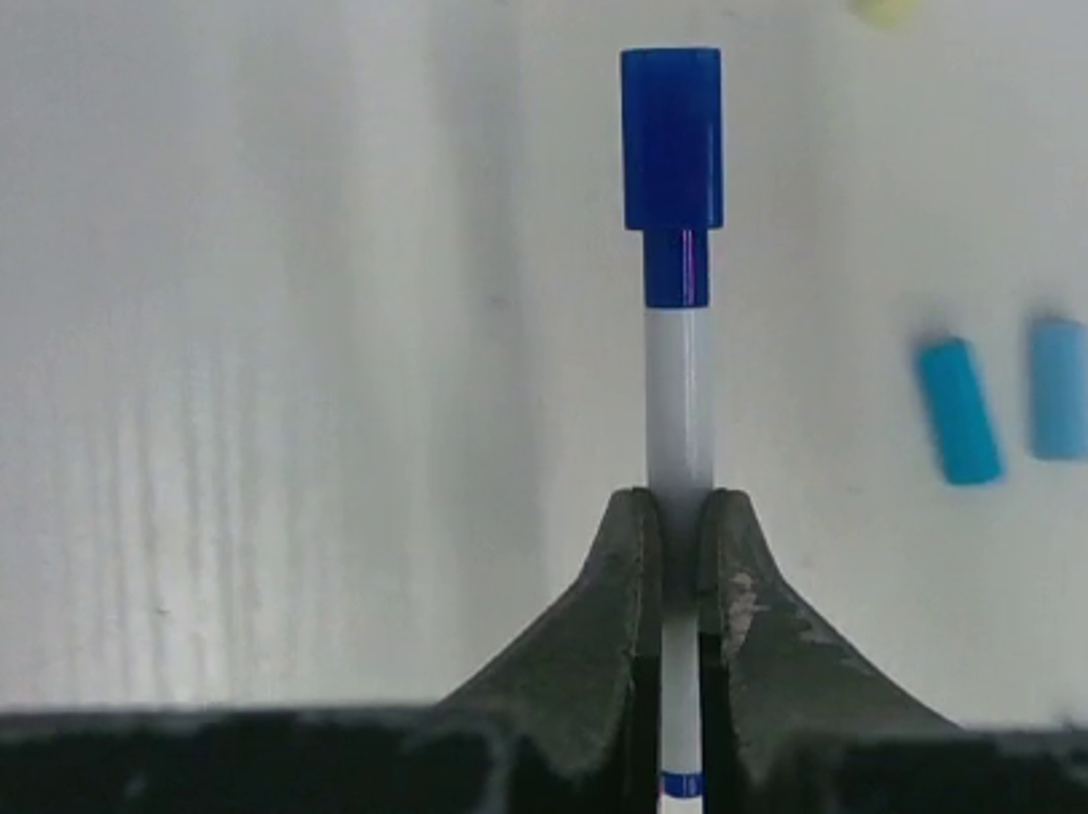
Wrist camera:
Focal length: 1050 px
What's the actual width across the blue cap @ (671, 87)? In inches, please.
0.4 in

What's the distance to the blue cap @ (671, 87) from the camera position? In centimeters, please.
11.9 cm

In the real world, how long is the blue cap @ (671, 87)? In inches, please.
1.2 in

